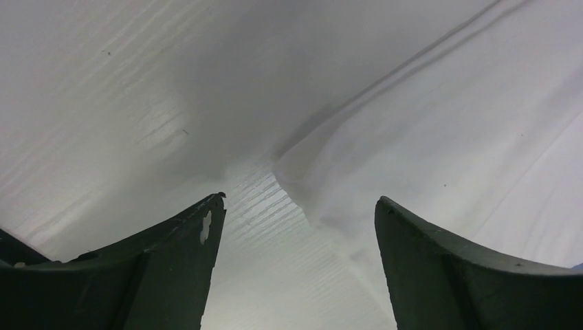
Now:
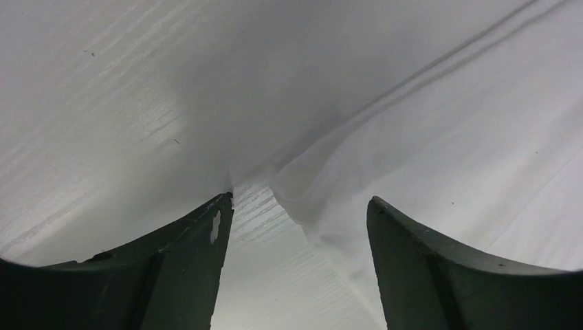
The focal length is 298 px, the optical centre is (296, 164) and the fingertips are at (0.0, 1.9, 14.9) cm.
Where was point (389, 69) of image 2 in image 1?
[377, 61]
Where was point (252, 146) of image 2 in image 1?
[254, 134]
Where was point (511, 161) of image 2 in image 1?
[499, 143]
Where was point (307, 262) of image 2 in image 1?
[309, 245]
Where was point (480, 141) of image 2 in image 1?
[469, 125]
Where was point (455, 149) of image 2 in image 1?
[445, 133]
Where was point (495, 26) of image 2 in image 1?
[476, 17]
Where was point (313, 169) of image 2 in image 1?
[312, 154]
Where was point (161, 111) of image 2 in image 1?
[170, 104]
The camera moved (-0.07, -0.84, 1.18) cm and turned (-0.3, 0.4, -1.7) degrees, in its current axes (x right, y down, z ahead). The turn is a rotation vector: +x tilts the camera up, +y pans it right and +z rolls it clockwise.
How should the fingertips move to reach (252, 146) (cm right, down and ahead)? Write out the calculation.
Match in image 1: (254, 134)
Lens distortion: small
With the camera's turn undone = (254, 134) rotated by (0.3, -0.4, 1.7) degrees = (253, 131)
Parallax in y = 131 - 146 = -15 px
Pixels from centre = 131 - 164 = -33 px
Depth = (focal length * move down - pixels from centre * move ahead) / parallax = (298 * (-0.84) - (-33) * 1.18) / (-15) = (-250.32 - (-38.94)) / (-15) = -211.38 / (-15) = 14.1 cm
Right of the camera = (x - centre x) * depth / focal length = (252 - 296) * 14.1 / 298 = -2.1 cm
Down from the camera = (y - centre y) * depth / focal length = (146 - 164) * 14.1 / 298 = -0.9 cm
From the fingertips = (right, down, depth) - fingertips = (-2.1, -0.9, 14.1) - (0.0, 1.9, 14.9) = (-2.1, -2.8, -0.8) cm
If I closed now, would that point be between the fingertips? no
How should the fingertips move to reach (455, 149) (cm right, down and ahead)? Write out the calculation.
Match in image 1: (445, 133)
Lens distortion: small
With the camera's turn undone = (445, 133) rotated by (0.3, -0.4, 1.7) degrees = (443, 136)
Parallax in y = 136 - 149 = -13 px
Pixels from centre = 136 - 164 = -28 px
Depth = (focal length * move down - pixels from centre * move ahead) / parallax = (298 * (-0.84) - (-28) * 1.18) / (-13) = (-250.32 - (-33.04)) / (-13) = -217.28 / (-13) = 16.7 cm
Right of the camera = (x - centre x) * depth / focal length = (455 - 296) * 16.7 / 298 = 8.9 cm
Down from the camera = (y - centre y) * depth / focal length = (149 - 164) * 16.7 / 298 = -0.8 cm
From the fingertips = (right, down, depth) - fingertips = (8.9, -0.8, 16.7) - (0.0, 1.9, 14.9) = (8.9, -2.7, 1.8) cm
If I closed now, would that point be between the fingertips? no
